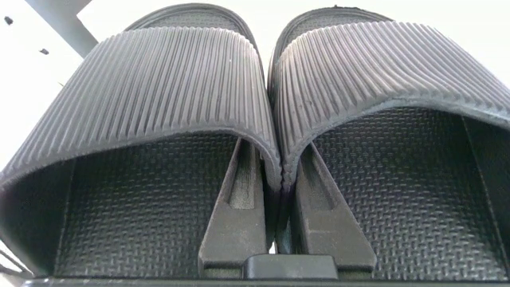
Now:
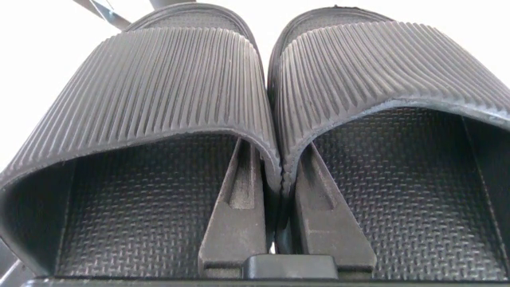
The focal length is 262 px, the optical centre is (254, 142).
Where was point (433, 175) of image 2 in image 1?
moved
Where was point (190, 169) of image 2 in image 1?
moved
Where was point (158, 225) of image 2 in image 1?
moved
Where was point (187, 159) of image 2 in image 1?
moved
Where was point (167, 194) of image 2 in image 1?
moved
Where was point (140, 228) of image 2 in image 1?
moved
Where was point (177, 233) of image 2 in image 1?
moved
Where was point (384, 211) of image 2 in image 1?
moved
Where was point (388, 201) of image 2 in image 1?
moved
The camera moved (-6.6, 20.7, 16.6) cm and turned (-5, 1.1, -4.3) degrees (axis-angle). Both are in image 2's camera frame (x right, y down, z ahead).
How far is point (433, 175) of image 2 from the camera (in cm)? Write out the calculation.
Match in image 1: it moved, so can't triangulate
Depth by eye ≈ 11.3 cm
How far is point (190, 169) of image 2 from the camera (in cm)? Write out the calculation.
Match in image 1: it moved, so can't triangulate
Depth by eye ≈ 11.3 cm
